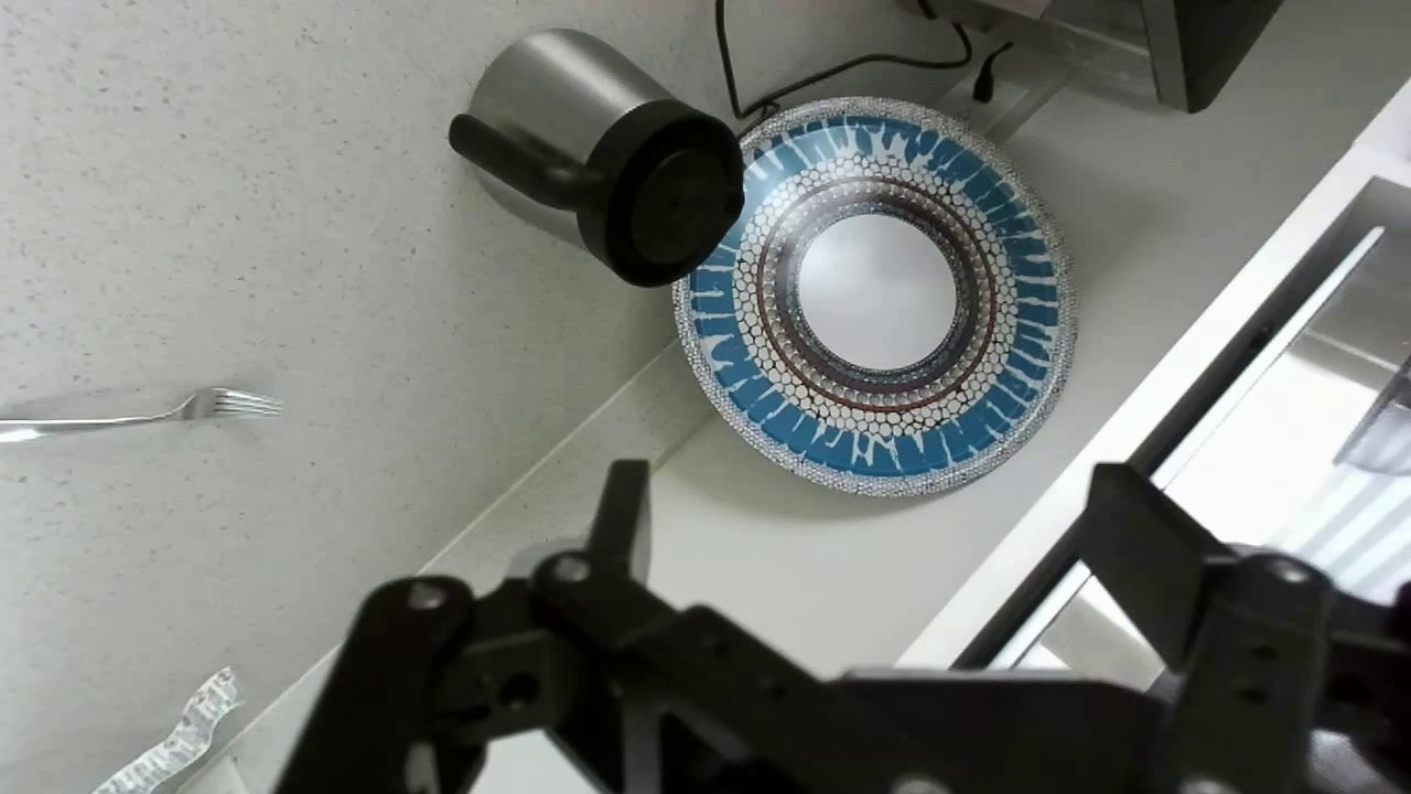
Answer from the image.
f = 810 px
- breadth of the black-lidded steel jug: 5.1 inches
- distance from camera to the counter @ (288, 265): 23.2 inches
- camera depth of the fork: 22.6 inches
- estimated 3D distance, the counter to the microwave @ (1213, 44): 30.5 inches
